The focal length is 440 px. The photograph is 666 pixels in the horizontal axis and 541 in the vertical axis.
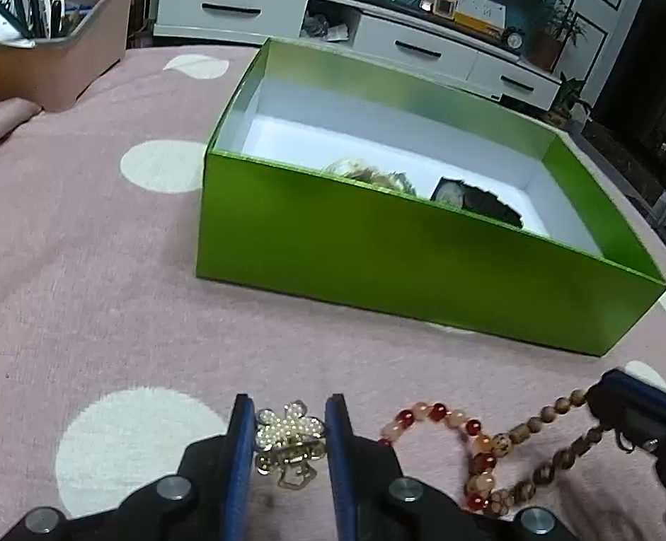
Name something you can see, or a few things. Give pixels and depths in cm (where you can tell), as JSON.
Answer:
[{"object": "pearl flower brooch", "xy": [288, 440], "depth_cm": 11.8}, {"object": "green box", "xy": [400, 249], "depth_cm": 19.9}, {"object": "spotted pink tablecloth", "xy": [5, 342], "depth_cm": 15.2}, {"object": "pale bracelet", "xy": [364, 174]}]

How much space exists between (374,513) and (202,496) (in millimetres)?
34

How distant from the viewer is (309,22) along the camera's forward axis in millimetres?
1667

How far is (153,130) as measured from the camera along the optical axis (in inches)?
12.05

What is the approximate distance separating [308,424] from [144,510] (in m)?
0.062

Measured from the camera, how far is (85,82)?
0.328 metres

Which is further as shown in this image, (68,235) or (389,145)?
(389,145)

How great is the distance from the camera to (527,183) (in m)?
0.400

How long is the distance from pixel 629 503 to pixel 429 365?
156 millimetres

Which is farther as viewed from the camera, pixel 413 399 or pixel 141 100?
pixel 141 100

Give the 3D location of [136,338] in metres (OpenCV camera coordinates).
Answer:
(-0.087, 0.030, 0.178)

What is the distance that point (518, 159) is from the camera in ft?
1.255

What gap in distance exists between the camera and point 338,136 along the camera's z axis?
36.6 centimetres

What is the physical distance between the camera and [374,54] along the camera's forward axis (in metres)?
1.771

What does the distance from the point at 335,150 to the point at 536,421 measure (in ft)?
0.832

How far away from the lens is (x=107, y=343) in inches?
6.74

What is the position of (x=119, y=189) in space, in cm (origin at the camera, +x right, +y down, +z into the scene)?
(-13.2, -5.3, 24.6)

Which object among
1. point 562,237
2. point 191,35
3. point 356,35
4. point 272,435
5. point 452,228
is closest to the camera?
point 272,435
